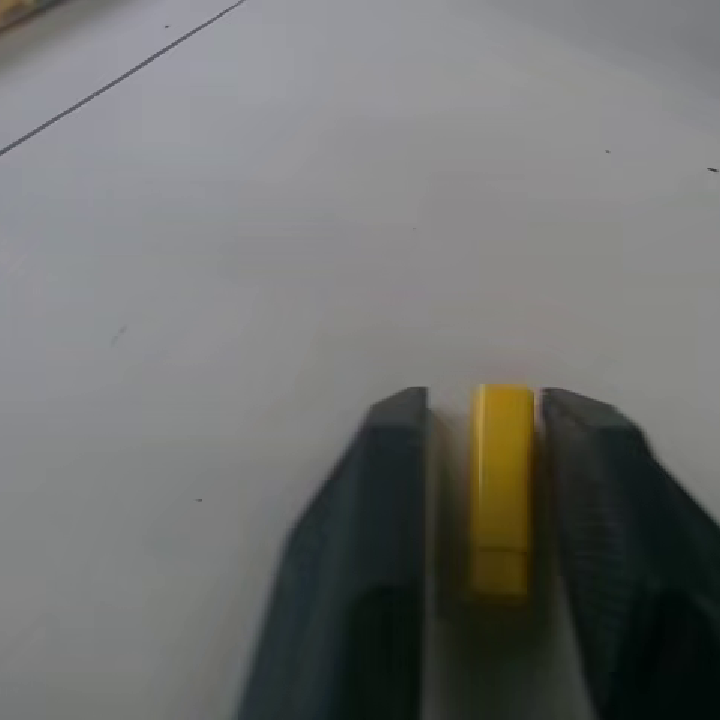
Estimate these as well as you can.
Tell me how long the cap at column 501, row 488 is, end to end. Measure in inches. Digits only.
1.3
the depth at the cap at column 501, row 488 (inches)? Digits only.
3.5
